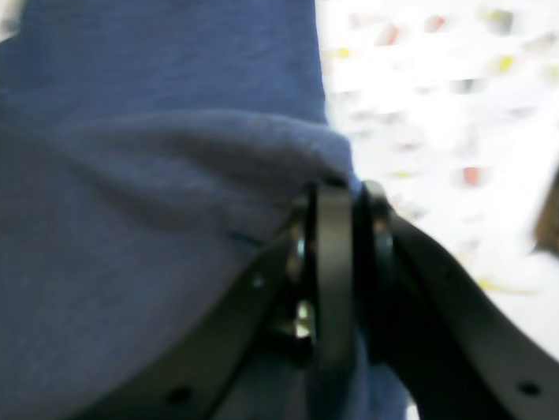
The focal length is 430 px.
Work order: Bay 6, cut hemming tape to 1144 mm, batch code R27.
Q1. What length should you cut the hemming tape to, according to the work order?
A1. 1144 mm

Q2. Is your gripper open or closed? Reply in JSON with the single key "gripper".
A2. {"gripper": "closed"}

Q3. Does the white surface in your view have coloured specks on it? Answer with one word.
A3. Yes

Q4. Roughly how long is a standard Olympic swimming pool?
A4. 50 metres

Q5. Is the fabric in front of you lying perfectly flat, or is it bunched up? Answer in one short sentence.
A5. The fabric is bunched up near your fingers.

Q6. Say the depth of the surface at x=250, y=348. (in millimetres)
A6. 66 mm

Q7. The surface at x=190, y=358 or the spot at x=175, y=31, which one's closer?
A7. The surface at x=190, y=358

